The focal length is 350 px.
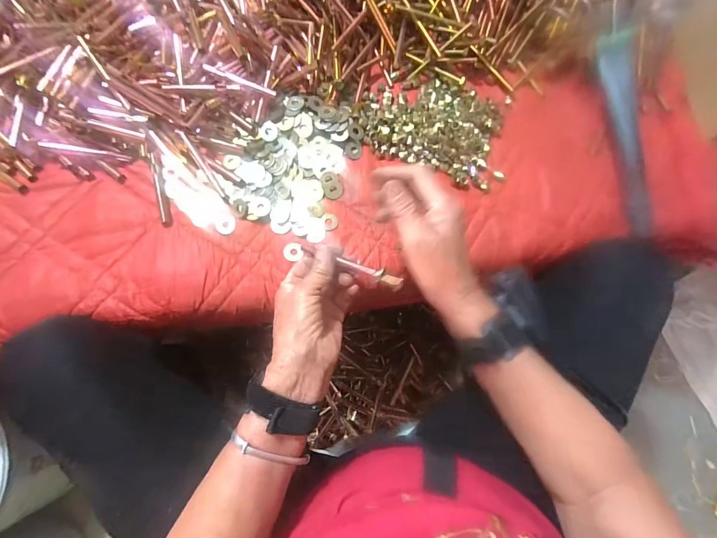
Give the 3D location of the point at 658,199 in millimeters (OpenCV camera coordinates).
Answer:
(393, -91, 462)

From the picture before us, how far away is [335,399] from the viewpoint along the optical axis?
0.64 meters

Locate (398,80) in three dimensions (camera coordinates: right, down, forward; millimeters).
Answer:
(53, -252, 473)

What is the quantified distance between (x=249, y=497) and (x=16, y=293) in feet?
1.11

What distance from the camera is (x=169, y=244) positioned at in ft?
1.31

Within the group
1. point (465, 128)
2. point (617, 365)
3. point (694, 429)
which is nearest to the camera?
point (617, 365)

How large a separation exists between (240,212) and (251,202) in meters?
0.02

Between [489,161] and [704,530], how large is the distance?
0.93 metres

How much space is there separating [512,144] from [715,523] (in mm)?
931

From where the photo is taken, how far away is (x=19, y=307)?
37.5cm

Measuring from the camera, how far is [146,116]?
0.41 metres

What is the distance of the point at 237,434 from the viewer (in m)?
0.29

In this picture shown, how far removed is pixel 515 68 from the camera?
484 millimetres

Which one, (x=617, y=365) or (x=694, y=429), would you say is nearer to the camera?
(x=617, y=365)

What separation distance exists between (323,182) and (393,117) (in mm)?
122

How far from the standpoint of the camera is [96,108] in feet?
1.29

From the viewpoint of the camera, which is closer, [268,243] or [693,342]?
[268,243]

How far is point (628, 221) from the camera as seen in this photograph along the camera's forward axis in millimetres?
419

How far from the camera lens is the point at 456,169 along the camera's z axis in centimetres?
43.4

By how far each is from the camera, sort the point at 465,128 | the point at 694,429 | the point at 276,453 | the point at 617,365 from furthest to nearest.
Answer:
the point at 694,429
the point at 465,128
the point at 617,365
the point at 276,453

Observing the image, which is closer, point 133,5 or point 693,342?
point 133,5

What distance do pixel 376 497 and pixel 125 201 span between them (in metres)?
0.42

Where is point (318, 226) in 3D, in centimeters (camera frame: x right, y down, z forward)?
(-4.6, -5.0, 41.1)
